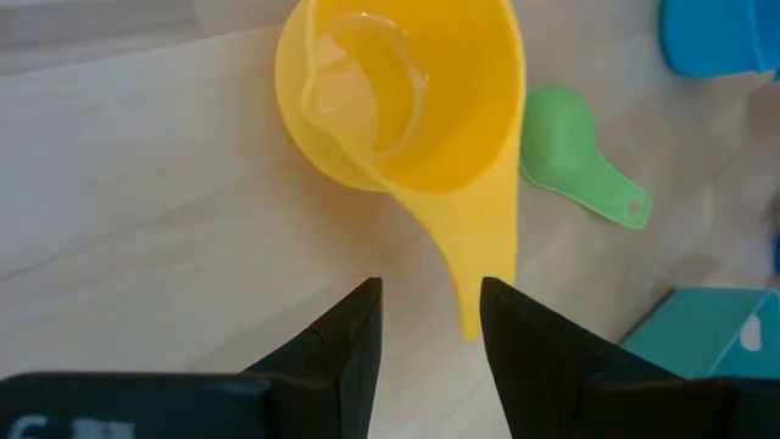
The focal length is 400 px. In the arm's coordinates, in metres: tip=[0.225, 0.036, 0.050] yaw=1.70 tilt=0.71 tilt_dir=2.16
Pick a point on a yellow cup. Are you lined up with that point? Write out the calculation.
Yellow cup: pixel (402, 99)
Where the gripper would land if it went straight down: (330, 265)
Offset right in the picture ≈ 0.028 m
Offset up in the picture ≈ 0.067 m
Picture right, in the arm's axes = (cos(yaw), sin(yaw)) = (cos(1.70), sin(1.70)) = (-0.129, 0.992)
Picture up, in the arm's axes = (-sin(yaw), cos(yaw)) = (-0.992, -0.129)
Move = offset right · picture right + offset up · picture up = 0.028 · (-0.129, 0.992) + 0.067 · (-0.992, -0.129) = (-0.070, 0.019) m
New position = tip + move = (0.225, 0.036) + (-0.070, 0.019) = (0.155, 0.055) m
Distance to move = √((-0.070)² + 0.019²) = 0.073 m
Lined up (within 0.02 m)? 0.073 ≥ 0.02, so no
